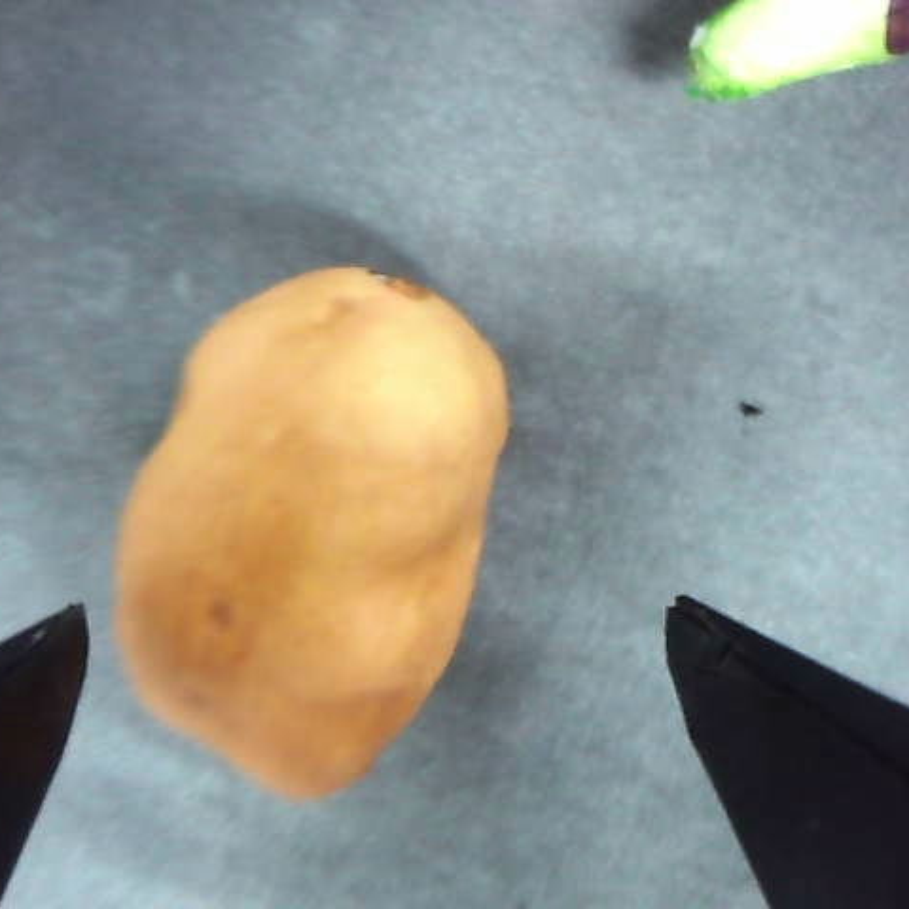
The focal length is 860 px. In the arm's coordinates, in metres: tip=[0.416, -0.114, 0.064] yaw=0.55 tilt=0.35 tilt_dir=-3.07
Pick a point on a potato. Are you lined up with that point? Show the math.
Potato: at (317, 525)
Where the gripper would land: (384, 623)
Error right in the image ≈ -0.010 m
Error up in the image ≈ 0.017 m
Image right, in the arm's axes = (cos(yaw), sin(yaw)) = (cos(0.55), sin(0.55)) = (0.853, 0.523)
Image up, in the arm's axes = (-sin(yaw), cos(yaw)) = (-0.523, 0.853)
Move = error right × image right + error up × image up = -0.010 × (0.853, 0.523) + 0.017 × (-0.523, 0.853) = (-0.017, 0.009) m
New position = tip + move = (0.416, -0.114) + (-0.017, 0.009) = (0.399, -0.105) m
Length of the move = √((-0.017)² + 0.009²) = 0.019 m
Lined up (within 0.02 m)? 0.019 < 0.02, so yes
